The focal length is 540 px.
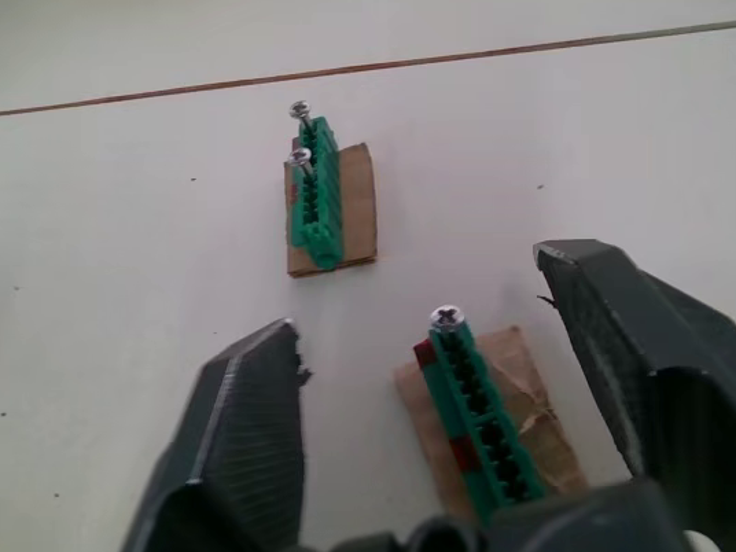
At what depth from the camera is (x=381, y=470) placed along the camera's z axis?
11.0 cm

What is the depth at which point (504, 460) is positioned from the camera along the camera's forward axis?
0.098 meters

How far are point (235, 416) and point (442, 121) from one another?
4.64 inches

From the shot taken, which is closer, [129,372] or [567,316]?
[567,316]

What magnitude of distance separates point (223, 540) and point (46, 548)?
88mm

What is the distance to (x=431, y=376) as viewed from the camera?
111 millimetres

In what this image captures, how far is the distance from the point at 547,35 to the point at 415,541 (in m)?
0.174

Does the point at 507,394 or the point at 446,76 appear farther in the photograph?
the point at 446,76

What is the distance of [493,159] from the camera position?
5.96 inches

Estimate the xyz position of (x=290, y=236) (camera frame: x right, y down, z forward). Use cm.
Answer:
(-2.0, -1.0, 13.7)

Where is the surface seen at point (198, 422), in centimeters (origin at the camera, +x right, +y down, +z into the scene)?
(-2.2, 1.9, 7.1)

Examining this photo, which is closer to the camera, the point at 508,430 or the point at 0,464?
the point at 508,430

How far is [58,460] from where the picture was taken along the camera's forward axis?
137 millimetres

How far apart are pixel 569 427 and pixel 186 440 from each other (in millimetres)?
72

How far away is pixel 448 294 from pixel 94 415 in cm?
9.8

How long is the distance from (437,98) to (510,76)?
2.5 centimetres

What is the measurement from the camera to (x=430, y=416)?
0.114m

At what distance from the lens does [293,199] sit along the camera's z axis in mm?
138

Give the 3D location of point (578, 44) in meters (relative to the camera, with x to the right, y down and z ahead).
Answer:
(0.070, -0.076, 0.178)

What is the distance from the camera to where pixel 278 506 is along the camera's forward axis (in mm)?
76

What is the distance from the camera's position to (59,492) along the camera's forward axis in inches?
5.21
